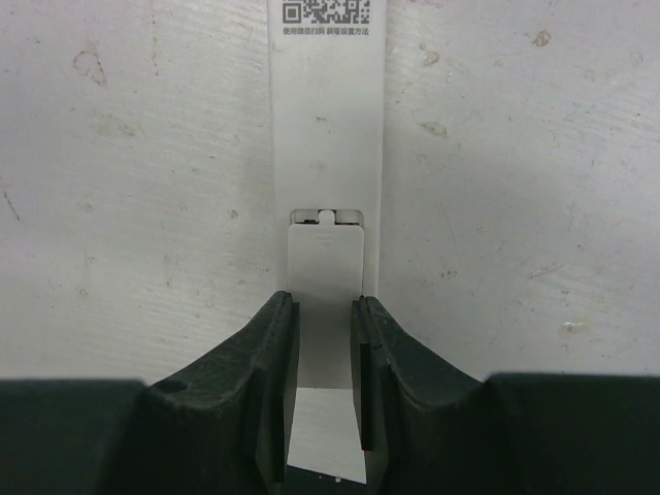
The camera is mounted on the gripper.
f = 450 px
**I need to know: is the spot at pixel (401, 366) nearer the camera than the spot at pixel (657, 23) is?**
yes

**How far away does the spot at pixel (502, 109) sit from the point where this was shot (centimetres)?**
~15.4 cm

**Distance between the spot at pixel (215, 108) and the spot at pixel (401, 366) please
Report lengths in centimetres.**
~11.6 cm

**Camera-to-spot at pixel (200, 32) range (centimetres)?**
~15.1 cm

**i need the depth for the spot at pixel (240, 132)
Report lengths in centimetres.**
~16.0 cm

